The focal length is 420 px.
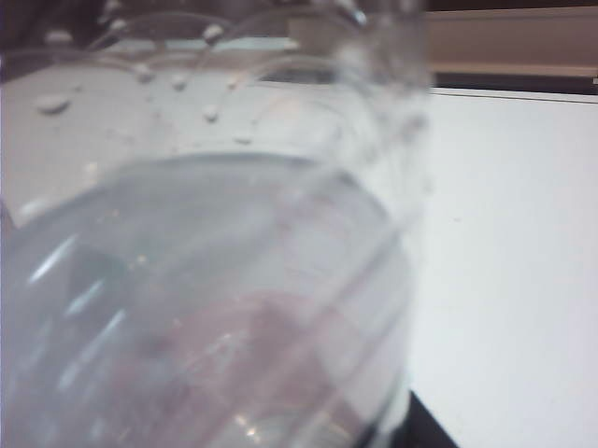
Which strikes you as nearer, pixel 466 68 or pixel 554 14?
pixel 554 14

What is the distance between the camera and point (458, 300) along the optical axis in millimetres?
208

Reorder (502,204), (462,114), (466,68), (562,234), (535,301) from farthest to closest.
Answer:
(466,68) → (462,114) → (502,204) → (562,234) → (535,301)

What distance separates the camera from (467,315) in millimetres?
200

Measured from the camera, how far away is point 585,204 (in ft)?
0.84

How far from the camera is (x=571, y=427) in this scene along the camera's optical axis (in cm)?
15.2

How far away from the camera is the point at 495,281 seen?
21.5 centimetres

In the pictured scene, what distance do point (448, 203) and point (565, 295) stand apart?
0.09 meters

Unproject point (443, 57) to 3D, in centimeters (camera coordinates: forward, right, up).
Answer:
(50.2, 16.3, 19.4)

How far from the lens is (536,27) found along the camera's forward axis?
44.2 centimetres

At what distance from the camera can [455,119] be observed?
1.238 ft

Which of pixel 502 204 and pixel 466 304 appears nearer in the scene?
pixel 466 304

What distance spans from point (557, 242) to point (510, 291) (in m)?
0.05

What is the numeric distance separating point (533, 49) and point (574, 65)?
0.04m

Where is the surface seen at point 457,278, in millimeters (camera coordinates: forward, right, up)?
(220, 79, -29)

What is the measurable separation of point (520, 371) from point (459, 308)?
1.52 inches

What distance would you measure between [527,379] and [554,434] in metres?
0.02

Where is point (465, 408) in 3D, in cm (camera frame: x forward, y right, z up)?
(16.4, 6.2, -7.1)

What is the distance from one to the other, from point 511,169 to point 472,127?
75 mm

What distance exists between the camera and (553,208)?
0.840 ft

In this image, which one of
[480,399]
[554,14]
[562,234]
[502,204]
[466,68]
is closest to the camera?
[480,399]

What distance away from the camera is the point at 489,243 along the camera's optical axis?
23.9 centimetres

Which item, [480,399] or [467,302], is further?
[467,302]
